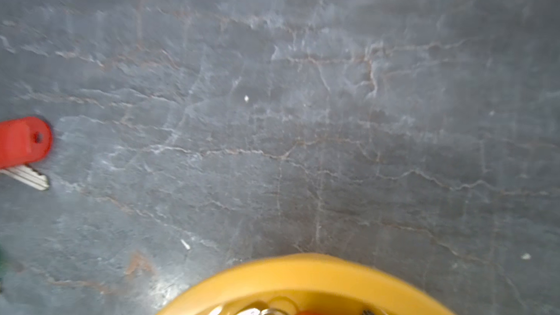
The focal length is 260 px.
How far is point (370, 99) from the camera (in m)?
0.12
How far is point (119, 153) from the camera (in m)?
0.13
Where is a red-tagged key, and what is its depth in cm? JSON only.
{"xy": [11, 143], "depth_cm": 13.3}
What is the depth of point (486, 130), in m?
0.11
